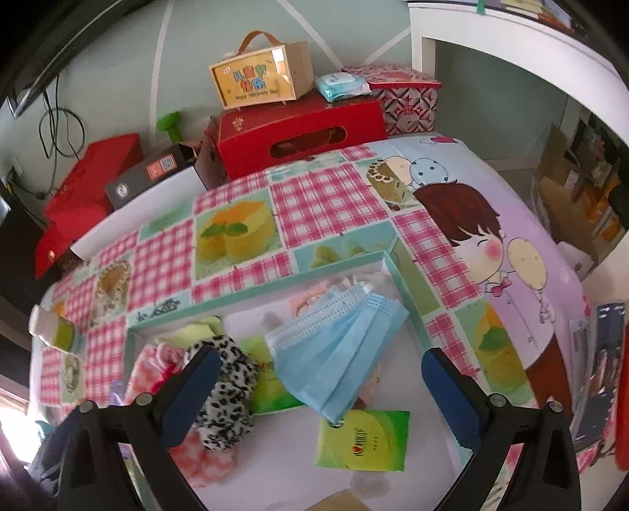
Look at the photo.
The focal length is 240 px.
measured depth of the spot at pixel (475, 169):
0.281 meters
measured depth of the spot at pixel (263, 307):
0.226 meters
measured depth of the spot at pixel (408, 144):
0.335 meters
